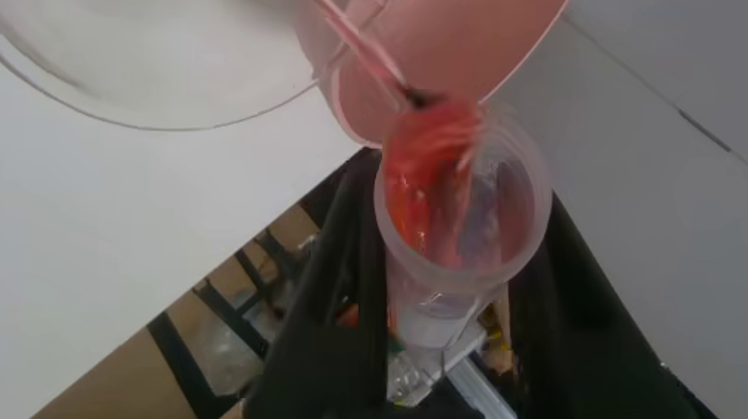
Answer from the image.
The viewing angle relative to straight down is 70 deg.
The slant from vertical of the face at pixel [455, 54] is 18 deg.
